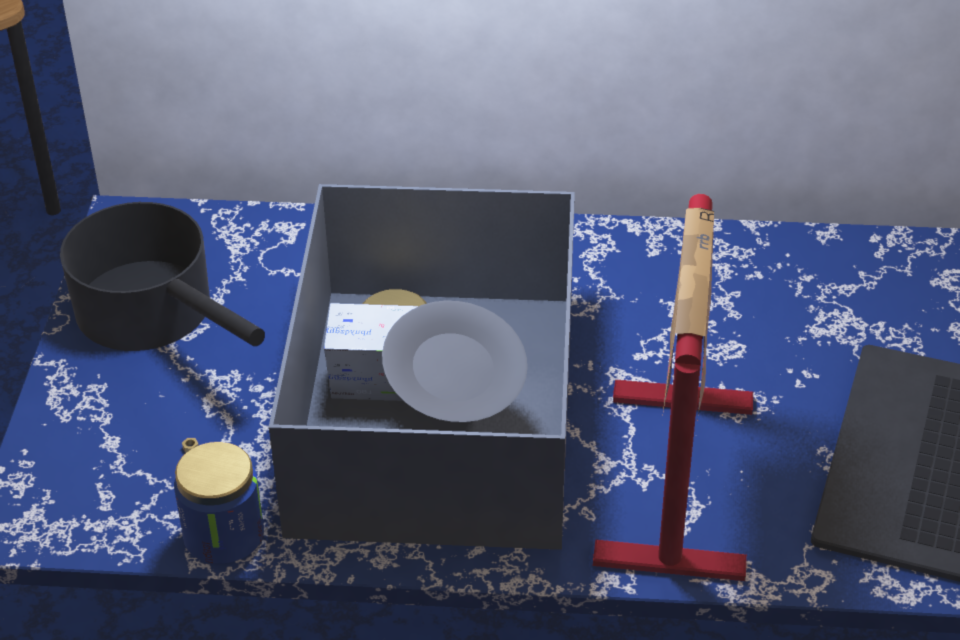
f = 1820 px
What's the depth of the point at (81, 454) in this frame?
around 2.05 metres

Which is nearer to us in this shot, the plate at (454, 361) or the point at (875, 631)?
the plate at (454, 361)

How far is the plate at (454, 361) away from the jar at (218, 503)?
around 0.31 metres

Which one is more distant from the lens: the pot at (137, 263) or the jar at (218, 503)?
the pot

How much distance separates the camera from the point at (636, 214)?
around 2.42 metres

Next: the point at (465, 459) or the point at (132, 259), which is closer to the camera?
the point at (465, 459)

What's the distance to the point at (379, 227) from the camera position?
around 2.17 metres

What depth would a depth sensor at the camera report for the point at (620, 69)?
around 2.27 metres

